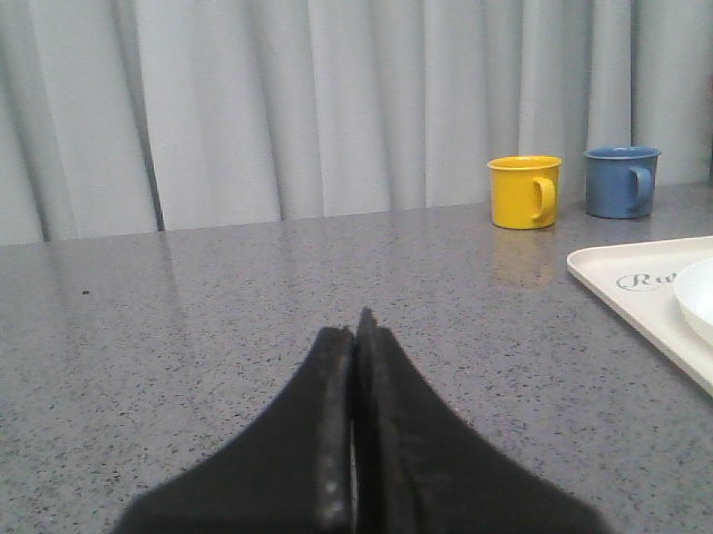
Input: please estimate depth for point [391, 110]
(a) 68.8 centimetres (b) 32.4 centimetres
Output: a
Input: Checking: how far is point [101, 402] from my camera right now?
(a) 32.4 centimetres (b) 11.7 centimetres (c) 19.5 centimetres (d) 7.0 centimetres
Output: a
Input: Checking: how far is point [338, 158] from my camera right now?
(a) 16.9 centimetres (b) 69.0 centimetres (c) 27.0 centimetres (d) 43.2 centimetres
Output: b
